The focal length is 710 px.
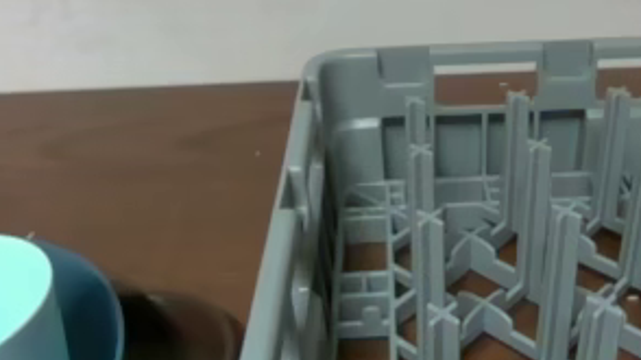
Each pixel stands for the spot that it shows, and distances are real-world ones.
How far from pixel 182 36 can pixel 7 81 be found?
15.9 cm

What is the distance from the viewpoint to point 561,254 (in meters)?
0.283

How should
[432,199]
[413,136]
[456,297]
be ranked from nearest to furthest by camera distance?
[456,297], [432,199], [413,136]

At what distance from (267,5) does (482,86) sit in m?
0.192

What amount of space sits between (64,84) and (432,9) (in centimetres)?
32.3

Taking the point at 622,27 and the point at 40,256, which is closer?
the point at 40,256

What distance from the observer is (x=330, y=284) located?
1.120 ft

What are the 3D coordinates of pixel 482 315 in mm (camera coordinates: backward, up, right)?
(-319, -62, 75)

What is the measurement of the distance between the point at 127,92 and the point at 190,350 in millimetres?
340

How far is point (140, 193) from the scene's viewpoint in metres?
0.489

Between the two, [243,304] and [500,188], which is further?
[500,188]

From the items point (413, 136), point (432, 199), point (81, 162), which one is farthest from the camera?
point (81, 162)

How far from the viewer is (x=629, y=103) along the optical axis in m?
0.395

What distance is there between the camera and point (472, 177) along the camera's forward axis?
0.417 meters

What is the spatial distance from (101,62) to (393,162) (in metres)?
0.320

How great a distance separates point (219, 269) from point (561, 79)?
222 millimetres

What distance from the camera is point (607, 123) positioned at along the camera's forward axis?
15.72 inches

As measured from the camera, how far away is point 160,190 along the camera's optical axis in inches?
19.25

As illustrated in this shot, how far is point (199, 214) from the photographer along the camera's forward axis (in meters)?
0.458

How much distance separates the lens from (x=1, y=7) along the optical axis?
613 mm

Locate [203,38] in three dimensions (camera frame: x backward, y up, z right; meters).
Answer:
(-0.614, 0.120, -0.095)

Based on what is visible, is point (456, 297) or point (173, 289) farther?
point (173, 289)

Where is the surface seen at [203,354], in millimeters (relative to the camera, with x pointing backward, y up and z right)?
(-346, -82, -53)
